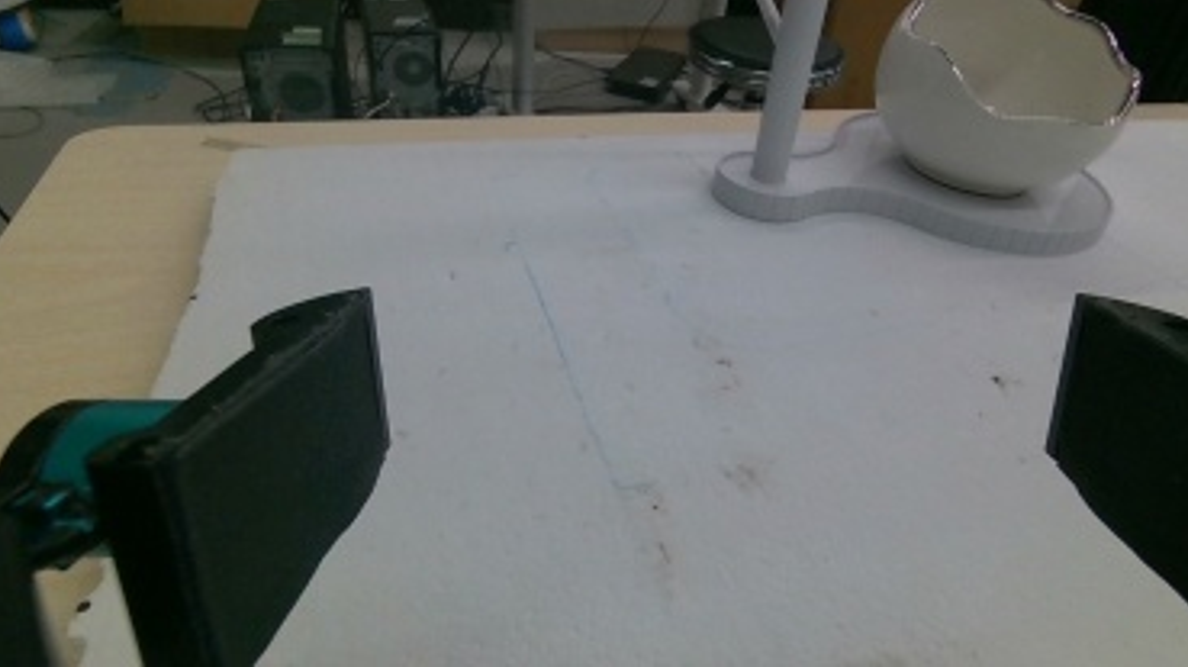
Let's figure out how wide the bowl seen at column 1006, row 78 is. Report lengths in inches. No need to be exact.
Roughly 5in
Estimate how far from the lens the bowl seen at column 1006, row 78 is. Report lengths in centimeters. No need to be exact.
Roughly 43cm
